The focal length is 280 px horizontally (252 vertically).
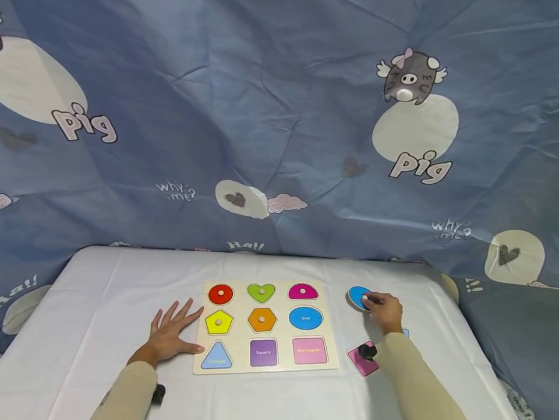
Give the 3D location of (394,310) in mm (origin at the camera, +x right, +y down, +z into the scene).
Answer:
(247, 239, 604)

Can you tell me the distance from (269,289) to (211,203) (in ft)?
0.905

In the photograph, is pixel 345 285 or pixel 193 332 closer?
pixel 193 332

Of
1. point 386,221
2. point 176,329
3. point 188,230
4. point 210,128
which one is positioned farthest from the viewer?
point 188,230

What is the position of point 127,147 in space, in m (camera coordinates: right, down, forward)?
(-0.278, -0.127, 0.503)

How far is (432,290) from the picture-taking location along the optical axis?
0.755 metres

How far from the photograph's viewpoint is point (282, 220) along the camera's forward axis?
2.066 ft

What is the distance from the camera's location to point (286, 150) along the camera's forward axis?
50.1 centimetres

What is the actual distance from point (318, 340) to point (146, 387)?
0.345 m

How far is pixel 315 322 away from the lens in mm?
641

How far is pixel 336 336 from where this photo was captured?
62.4 centimetres

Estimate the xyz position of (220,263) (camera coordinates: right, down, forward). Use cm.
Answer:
(-16.0, 16.0, 74.5)

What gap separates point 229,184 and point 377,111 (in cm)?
30.5

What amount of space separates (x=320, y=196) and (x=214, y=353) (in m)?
0.416

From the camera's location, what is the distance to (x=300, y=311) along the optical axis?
0.657 m

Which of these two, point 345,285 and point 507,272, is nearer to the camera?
point 507,272

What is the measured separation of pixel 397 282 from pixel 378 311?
0.198 m

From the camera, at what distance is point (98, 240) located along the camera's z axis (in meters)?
0.713

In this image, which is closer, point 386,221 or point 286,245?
point 386,221

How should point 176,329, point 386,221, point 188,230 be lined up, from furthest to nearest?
point 188,230 → point 386,221 → point 176,329

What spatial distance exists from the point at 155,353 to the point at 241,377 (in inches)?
6.82

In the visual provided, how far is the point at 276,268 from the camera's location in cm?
75.0

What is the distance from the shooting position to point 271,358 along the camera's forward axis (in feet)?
1.894
